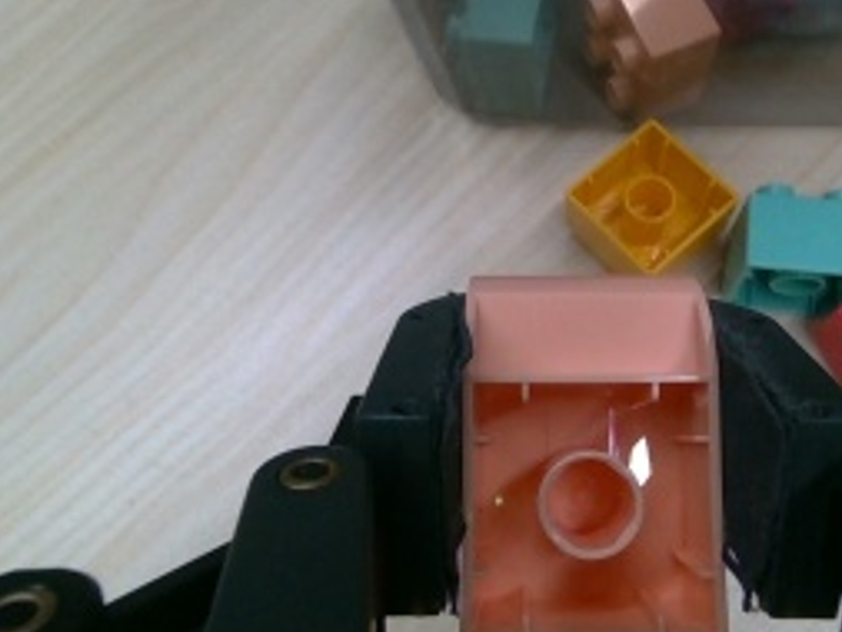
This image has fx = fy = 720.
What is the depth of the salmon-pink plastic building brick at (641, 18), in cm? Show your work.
Actual size ≈ 2.8 cm
Edge pixels: (587, 18), (713, 18)
Apparent size = 713 - 587 = 126 px
Distance = focal length × actual size / apparent size = 720 × 2.8 / 126 = 16.0 cm
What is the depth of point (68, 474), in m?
0.197
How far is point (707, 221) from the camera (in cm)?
17.9
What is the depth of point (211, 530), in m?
0.189
